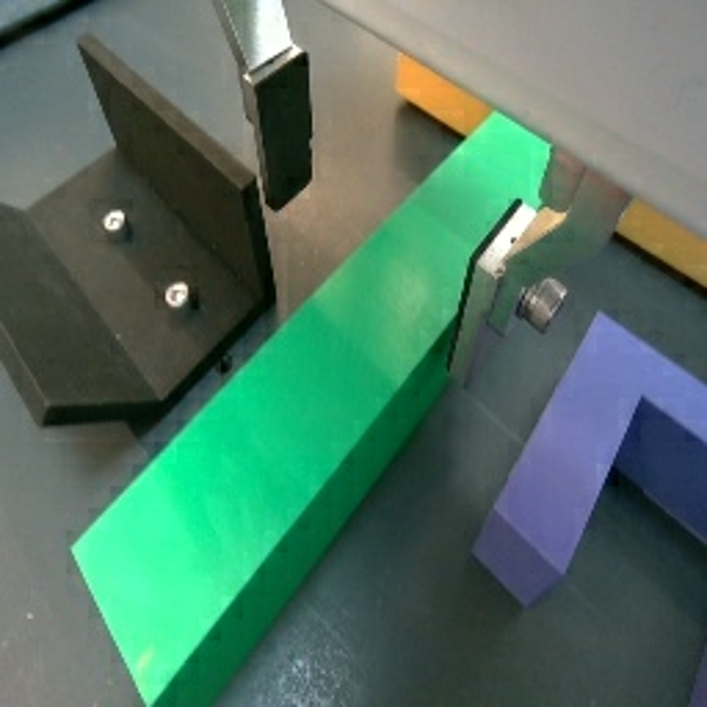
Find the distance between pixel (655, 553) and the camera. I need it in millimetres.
136mm.

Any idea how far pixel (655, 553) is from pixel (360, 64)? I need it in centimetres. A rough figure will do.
24cm.

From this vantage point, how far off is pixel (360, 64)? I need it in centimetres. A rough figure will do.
27cm.

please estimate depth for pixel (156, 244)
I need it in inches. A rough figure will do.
8in.

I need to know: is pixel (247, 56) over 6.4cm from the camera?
Yes.

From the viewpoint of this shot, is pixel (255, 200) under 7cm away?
No.

